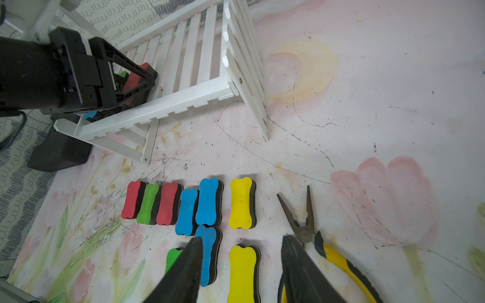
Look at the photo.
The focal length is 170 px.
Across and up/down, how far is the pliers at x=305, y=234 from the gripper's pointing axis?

right by 83 mm; down by 101 mm

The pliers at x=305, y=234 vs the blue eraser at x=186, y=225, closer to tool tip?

the pliers

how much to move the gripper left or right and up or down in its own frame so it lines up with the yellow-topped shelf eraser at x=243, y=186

right by 4 mm; down by 81 mm

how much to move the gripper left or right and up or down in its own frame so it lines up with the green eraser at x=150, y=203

left by 173 mm; down by 146 mm

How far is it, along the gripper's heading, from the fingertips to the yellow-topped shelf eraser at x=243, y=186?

150 mm

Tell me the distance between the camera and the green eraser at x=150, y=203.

326 mm

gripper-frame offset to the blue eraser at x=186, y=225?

left by 91 mm; down by 144 mm; forward by 134 mm

